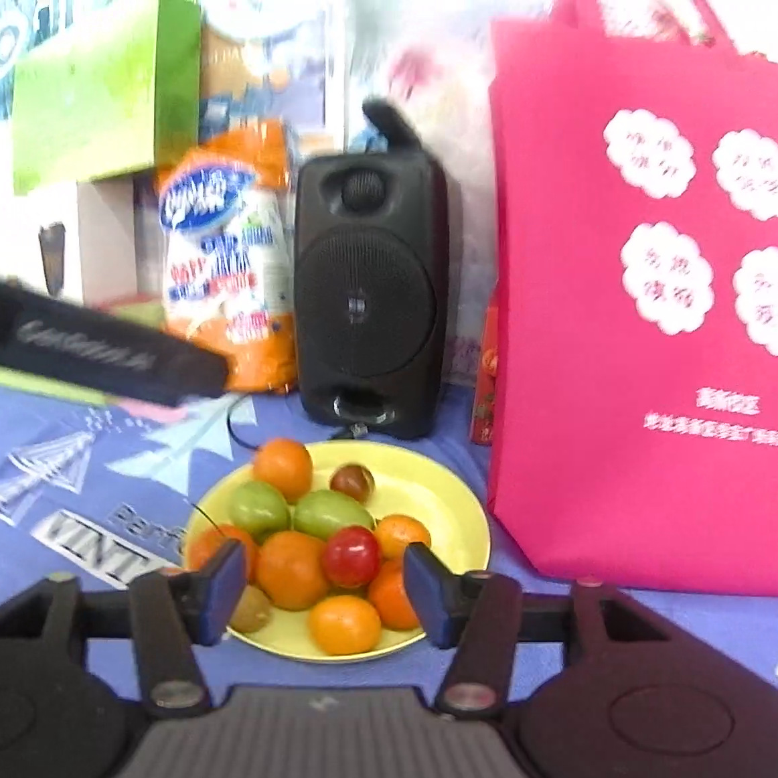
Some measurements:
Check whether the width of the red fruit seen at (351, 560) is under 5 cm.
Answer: Yes.
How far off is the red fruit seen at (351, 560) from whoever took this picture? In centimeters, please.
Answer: 24.5 cm.
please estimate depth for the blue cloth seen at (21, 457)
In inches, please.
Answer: 15.6 in.
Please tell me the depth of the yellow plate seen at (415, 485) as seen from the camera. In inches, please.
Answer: 13.6 in.
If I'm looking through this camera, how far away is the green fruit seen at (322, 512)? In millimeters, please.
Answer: 286 mm.
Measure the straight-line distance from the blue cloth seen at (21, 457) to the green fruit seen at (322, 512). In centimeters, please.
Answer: 29.9 cm.
